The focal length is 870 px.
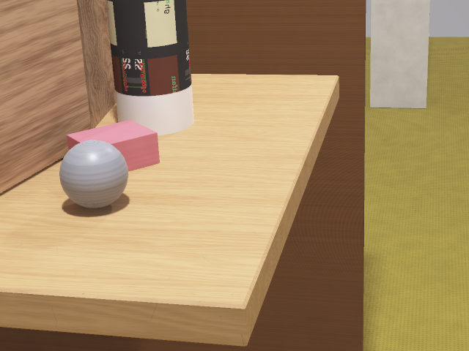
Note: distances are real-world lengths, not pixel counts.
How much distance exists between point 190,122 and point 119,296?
1.114 ft

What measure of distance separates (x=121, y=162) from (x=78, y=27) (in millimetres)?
182

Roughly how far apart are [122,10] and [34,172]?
0.172 meters

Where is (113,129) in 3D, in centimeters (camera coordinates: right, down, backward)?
(-10.7, -4.1, -77.0)

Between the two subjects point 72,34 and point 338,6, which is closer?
point 72,34

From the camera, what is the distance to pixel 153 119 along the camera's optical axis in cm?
83.4

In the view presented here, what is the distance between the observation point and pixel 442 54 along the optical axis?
4.757m

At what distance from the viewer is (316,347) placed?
1455 mm

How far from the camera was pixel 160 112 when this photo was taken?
83.2 cm

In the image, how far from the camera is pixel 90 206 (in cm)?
66.6

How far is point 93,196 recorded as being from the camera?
655mm

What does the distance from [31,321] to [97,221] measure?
112 mm

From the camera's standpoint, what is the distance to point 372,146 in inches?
135.03

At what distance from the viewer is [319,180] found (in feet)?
4.408

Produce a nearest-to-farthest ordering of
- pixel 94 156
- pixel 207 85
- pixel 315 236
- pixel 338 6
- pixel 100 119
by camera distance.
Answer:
pixel 94 156
pixel 100 119
pixel 207 85
pixel 338 6
pixel 315 236

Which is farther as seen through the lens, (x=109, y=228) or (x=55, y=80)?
(x=55, y=80)

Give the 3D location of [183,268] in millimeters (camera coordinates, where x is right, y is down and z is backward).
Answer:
(-34, 62, -577)
